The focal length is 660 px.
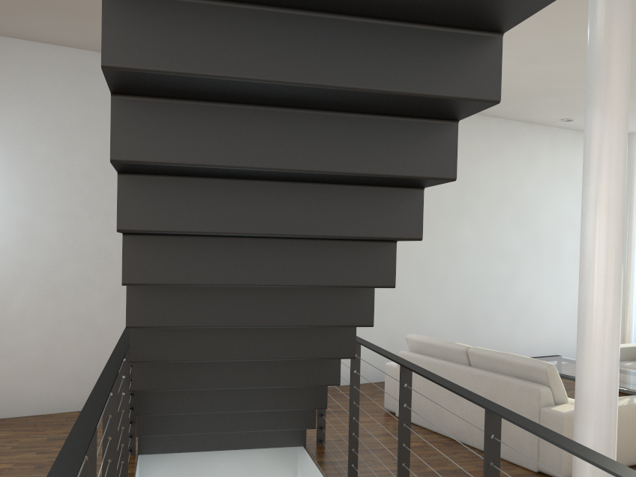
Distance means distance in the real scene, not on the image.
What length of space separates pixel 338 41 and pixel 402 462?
1.59 meters

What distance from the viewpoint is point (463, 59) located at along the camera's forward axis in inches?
63.0

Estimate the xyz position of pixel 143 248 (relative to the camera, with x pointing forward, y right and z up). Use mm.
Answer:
(2152, -558, -33)

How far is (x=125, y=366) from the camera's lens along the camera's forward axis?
9.49ft

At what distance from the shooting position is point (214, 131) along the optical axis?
5.63 ft

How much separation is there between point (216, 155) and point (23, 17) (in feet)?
9.25

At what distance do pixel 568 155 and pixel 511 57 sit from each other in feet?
9.01

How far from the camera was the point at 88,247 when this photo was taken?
4516mm

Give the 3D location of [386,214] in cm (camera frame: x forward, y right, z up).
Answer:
(207, 21, 7)

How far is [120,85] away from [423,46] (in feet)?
2.33

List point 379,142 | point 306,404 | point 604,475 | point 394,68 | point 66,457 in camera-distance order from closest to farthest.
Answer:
point 66,457, point 394,68, point 379,142, point 604,475, point 306,404

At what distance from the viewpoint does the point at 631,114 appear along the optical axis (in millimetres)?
5932

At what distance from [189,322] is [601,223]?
1511mm

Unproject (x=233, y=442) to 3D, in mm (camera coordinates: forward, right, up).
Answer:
(3664, -469, -1131)

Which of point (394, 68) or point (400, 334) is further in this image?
point (400, 334)

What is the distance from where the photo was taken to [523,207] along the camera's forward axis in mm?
6432

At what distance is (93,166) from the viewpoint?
453 centimetres

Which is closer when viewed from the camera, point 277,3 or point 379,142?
point 277,3

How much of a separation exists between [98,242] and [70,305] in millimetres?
457

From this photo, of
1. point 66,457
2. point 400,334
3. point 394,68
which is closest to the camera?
point 66,457

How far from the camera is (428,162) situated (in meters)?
1.84

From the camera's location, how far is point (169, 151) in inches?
66.5
